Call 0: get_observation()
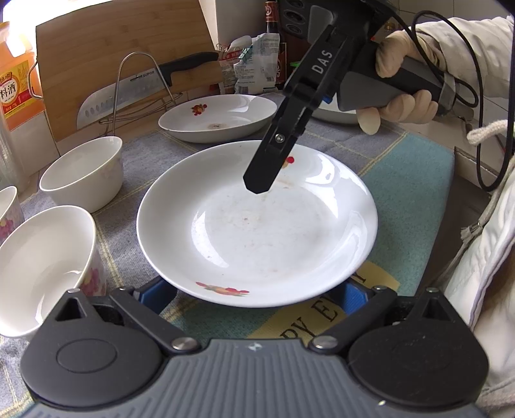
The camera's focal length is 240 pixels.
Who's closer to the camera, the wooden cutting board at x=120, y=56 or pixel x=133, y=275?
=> Pixel x=133, y=275
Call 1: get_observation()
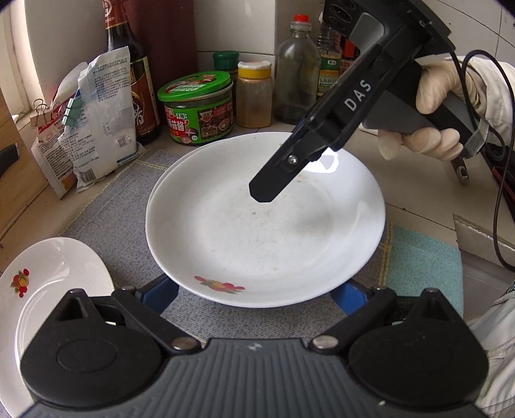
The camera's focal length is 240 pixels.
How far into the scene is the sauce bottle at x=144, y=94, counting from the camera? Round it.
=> Approximately 11 in
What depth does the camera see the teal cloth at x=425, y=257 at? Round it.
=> Approximately 7 in
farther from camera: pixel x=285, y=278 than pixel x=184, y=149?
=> Nope
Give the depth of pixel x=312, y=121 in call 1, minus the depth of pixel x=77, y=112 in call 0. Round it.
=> -7 in
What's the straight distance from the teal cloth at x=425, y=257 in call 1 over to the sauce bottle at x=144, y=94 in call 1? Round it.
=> Approximately 15 in
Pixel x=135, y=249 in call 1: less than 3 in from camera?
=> Nope
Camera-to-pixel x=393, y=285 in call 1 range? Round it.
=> Approximately 7 in
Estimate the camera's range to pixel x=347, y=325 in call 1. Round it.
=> Approximately 3 in
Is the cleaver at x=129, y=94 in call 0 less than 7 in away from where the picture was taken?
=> Nope
